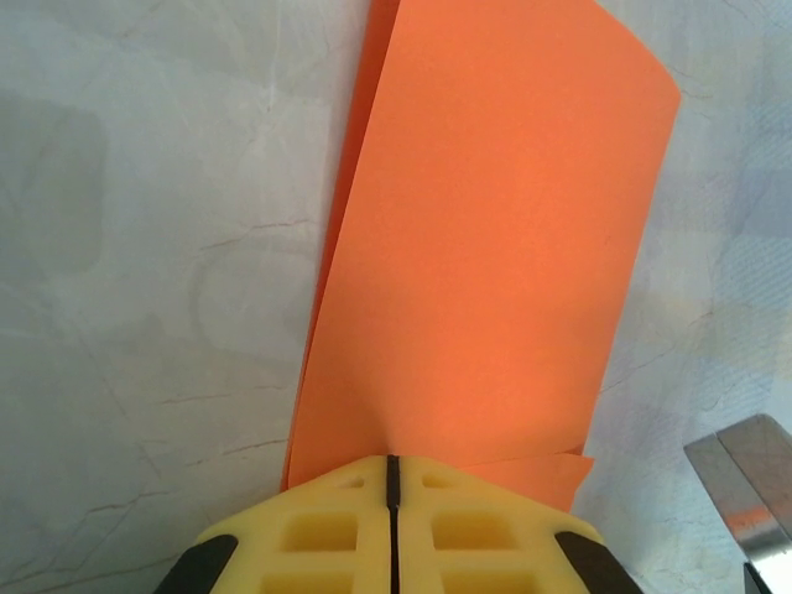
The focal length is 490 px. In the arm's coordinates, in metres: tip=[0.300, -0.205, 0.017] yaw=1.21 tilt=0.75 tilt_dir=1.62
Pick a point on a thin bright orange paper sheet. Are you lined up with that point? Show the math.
Thin bright orange paper sheet: pixel (517, 129)
Where the gripper would land if lowered straight down: (384, 477)
Error right in the picture ≈ 0.035 m
Error up in the picture ≈ 0.068 m
Picture right, in the arm's axes = (cos(yaw), sin(yaw)) = (cos(1.21), sin(1.21)) = (0.353, 0.936)
Picture up, in the arm's axes = (-sin(yaw), cos(yaw)) = (-0.936, 0.353)
Move = error right × picture right + error up × picture up = 0.035 × (0.353, 0.936) + 0.068 × (-0.936, 0.353) = (-0.051, 0.057) m
Target = tip + move = (0.300, -0.205) + (-0.051, 0.057) = (0.249, -0.148) m
Distance to move = √((-0.051)² + 0.057²) = 0.076 m
Lined up (within 0.02 m)? 0.076 ≥ 0.02, so no
